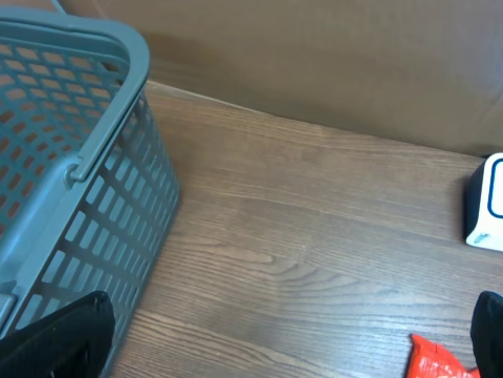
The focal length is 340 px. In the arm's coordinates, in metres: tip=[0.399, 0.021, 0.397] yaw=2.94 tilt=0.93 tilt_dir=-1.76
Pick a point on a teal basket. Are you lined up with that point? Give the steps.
Teal basket: at (108, 208)
Spot straight below the gripper: (287, 354)
Error right in the image: about -0.179 m
Error up in the image: about 0.122 m
Image right, in the arm's axes = (cos(yaw), sin(yaw)) = (cos(2.94), sin(2.94)) = (-0.980, 0.200)
Image up, in the arm's axes = (-sin(yaw), cos(yaw)) = (-0.200, -0.980)
Move = error right * image right + error up * image up = -0.179 * (-0.980, 0.200) + 0.122 * (-0.200, -0.980) = (0.151, -0.155) m
Goal = tip + move = (0.399, 0.021) + (0.151, -0.155) = (0.550, -0.134) m
Distance to move = sqrt(0.151^2 + (-0.155)^2) = 0.216 m
Lined up (within 0.02 m)? 0.216 >= 0.02, so no
